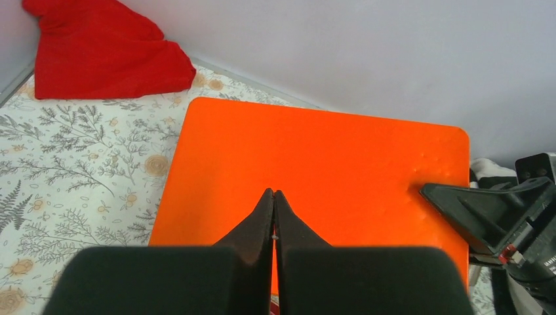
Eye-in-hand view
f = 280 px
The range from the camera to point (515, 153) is 67.0 centimeters.
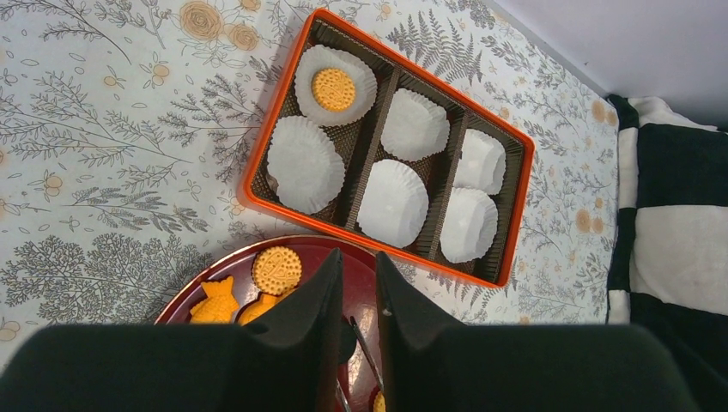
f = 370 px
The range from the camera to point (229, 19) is 36.9 centimeters.
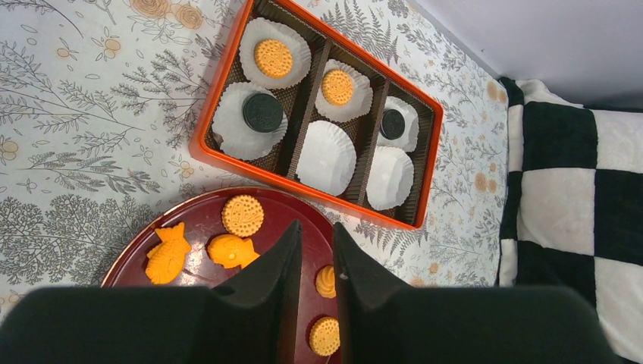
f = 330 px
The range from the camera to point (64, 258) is 29.4 centimeters.
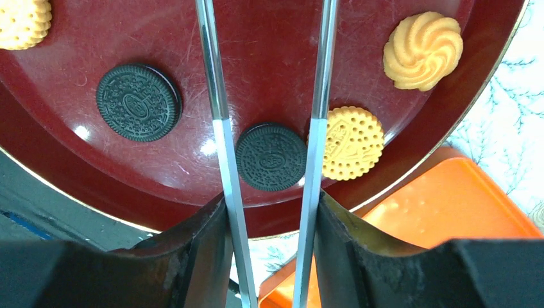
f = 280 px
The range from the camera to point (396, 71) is 15.5 centimeters.
